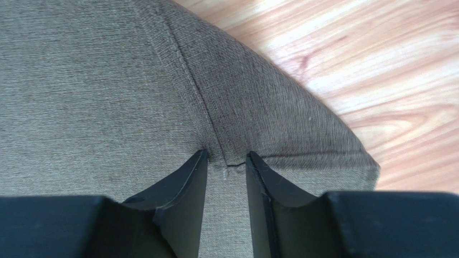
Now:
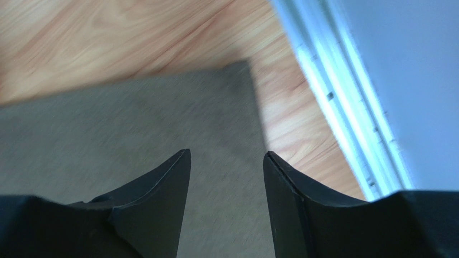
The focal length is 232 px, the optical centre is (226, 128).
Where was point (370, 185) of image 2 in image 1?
out of view
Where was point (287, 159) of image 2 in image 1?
[406, 135]
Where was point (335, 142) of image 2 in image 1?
out of view
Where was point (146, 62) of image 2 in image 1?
out of view
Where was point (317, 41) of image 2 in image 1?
out of view
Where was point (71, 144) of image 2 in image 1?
[75, 62]
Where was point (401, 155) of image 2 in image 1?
out of view
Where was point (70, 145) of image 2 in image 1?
[75, 64]
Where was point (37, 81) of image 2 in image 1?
out of view
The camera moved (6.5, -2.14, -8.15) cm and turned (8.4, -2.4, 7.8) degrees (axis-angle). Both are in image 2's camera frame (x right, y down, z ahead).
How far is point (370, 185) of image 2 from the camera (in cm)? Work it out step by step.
In image 1: out of view, so can't triangulate
Depth by eye ≈ 23.3 cm
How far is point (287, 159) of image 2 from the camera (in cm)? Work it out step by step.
In image 1: (406, 135)
Lens distortion: small
Without the rotation = (406, 135) rotated by (-8.4, 2.4, -7.8) degrees = (425, 144)
Shift in x = 425 − 287 = 138 px
Pixels from centre = 425 − 226 = 199 px
Depth = (focal length × move right − pixels from centre × move ahead) / shift = (232 × 6.5 − 199 × (-8.15)) / 138 = (1508 − (-1621.85)) / 138 = 3129.85 / 138 = 22.7 cm
